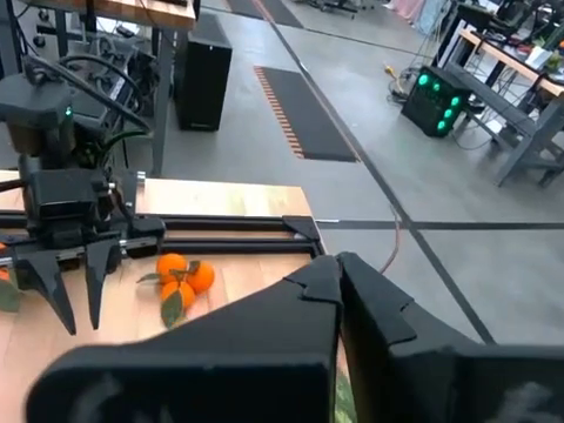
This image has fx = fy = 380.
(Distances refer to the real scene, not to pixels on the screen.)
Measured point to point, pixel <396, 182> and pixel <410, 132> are 0.92 m apart.
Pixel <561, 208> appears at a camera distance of 2.85 m.
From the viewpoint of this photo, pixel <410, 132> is 3.22 m away.
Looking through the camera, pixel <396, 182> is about 2.51 m away.
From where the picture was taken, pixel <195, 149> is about 2.22 m away.
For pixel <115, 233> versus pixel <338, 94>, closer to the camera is pixel <115, 233>.
